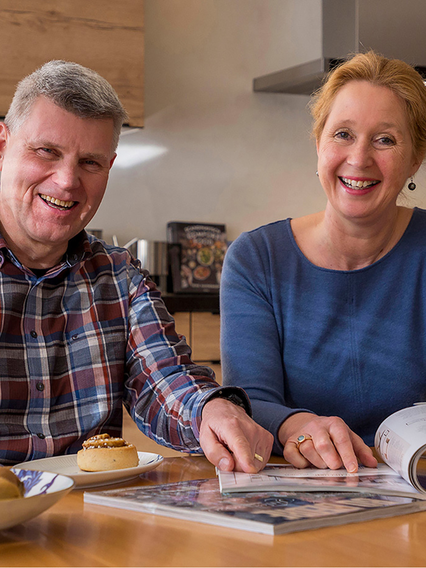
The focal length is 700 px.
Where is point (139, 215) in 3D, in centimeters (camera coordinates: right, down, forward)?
(-41, -38, 385)

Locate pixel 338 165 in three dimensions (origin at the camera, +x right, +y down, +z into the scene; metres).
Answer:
(0.27, -0.26, 1.50)

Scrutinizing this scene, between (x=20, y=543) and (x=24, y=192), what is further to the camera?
(x=24, y=192)

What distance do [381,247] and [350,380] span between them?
321 millimetres

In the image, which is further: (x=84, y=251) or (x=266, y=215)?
(x=266, y=215)

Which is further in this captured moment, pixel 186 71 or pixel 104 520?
pixel 186 71

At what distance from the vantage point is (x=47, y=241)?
4.22ft

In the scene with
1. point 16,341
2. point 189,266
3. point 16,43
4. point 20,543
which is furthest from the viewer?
point 189,266

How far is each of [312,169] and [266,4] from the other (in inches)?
40.3

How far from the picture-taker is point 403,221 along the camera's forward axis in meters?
1.62

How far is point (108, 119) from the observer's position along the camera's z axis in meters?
1.30

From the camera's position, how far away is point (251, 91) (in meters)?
4.16

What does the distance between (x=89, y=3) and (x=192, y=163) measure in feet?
3.42

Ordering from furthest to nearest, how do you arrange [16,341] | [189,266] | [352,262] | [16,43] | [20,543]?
[189,266], [16,43], [352,262], [16,341], [20,543]

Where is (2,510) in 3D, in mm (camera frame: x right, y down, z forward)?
(-191, 205, 631)

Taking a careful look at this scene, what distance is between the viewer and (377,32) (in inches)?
131

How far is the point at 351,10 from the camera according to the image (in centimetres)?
348

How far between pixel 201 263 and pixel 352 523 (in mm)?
3157

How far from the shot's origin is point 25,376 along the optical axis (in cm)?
124

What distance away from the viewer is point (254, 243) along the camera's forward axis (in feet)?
5.14

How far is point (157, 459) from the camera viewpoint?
1.02m

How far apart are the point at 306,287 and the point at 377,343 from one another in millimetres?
195

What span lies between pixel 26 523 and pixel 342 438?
47cm
